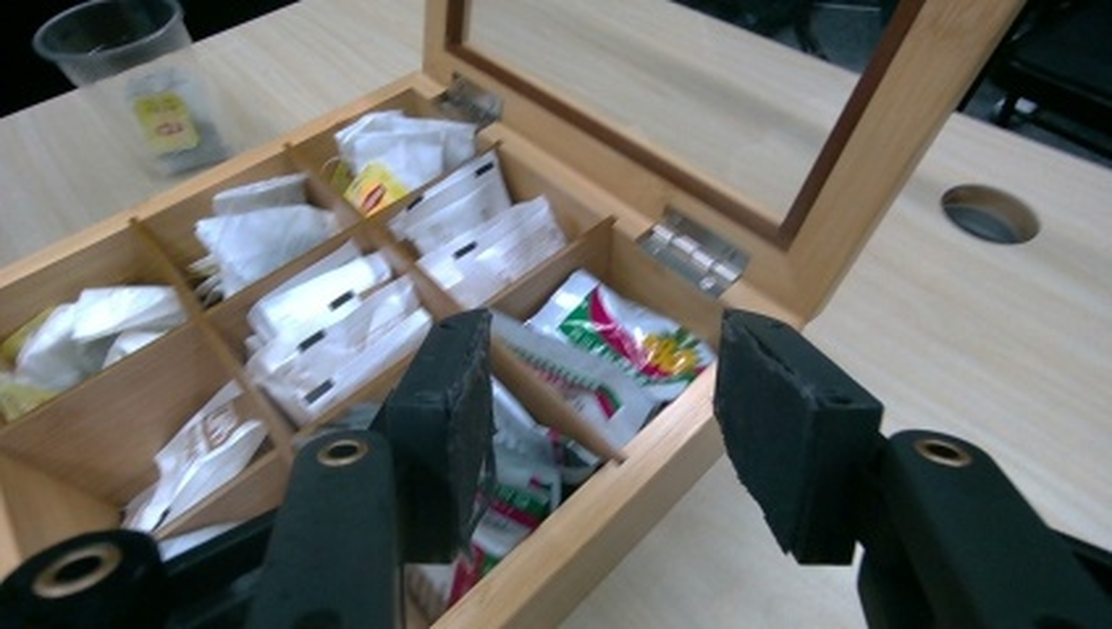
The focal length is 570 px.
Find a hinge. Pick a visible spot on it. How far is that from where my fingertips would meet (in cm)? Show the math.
Where the fingertips would meet: at (600, 347), depth ≈ 11.2 cm
Hinge: at (680, 242), depth ≈ 21.3 cm
Forward = object depth − fingertip depth = 21.3 − 11.2 = 10.1 cm
Right of the fingertips ≈ 3.8 cm
Down from the fingertips ≈ -3.3 cm
Straight-line distance = √(forward² + right² + down²) = √(10.1² + 3.8² + (-3.3)²) = 11.3 cm
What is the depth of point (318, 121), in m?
0.270
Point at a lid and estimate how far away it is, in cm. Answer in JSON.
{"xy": [785, 179], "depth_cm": 19.6}
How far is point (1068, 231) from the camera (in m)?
0.311
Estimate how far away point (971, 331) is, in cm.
27.4
